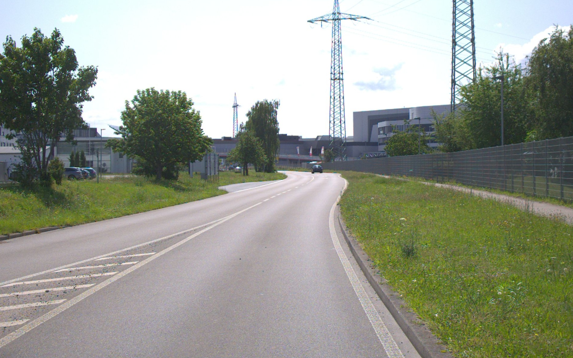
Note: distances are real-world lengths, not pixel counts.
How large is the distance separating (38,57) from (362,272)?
29.6m

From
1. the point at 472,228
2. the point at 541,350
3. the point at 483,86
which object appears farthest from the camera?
the point at 483,86

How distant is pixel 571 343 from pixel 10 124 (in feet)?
122

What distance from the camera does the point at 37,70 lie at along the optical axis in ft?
134

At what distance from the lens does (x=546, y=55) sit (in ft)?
184

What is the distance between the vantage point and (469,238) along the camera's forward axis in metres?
17.9

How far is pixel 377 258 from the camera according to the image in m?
15.3

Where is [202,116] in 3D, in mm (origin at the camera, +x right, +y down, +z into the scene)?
(-6472, -4758, 79868)

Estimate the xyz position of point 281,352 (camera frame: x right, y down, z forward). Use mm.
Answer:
(-41, 1438, 8660)

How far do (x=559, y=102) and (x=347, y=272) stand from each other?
44413 millimetres

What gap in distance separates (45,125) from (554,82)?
27.5 m

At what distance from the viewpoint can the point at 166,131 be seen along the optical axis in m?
65.6

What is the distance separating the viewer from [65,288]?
13156 millimetres

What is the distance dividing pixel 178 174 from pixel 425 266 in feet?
205

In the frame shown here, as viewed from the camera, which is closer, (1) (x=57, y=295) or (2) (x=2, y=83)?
(1) (x=57, y=295)

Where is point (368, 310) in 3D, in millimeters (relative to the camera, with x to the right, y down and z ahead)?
(860, 1373, 10933)

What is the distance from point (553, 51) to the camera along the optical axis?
183 ft

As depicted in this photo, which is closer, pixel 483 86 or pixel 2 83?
pixel 2 83

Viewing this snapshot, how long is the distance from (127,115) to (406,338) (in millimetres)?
58037

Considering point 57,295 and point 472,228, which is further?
point 472,228

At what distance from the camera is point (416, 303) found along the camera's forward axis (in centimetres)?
1039

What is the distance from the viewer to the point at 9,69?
4055 cm

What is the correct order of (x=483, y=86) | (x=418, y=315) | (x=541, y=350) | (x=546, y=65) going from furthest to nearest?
(x=483, y=86) → (x=546, y=65) → (x=418, y=315) → (x=541, y=350)
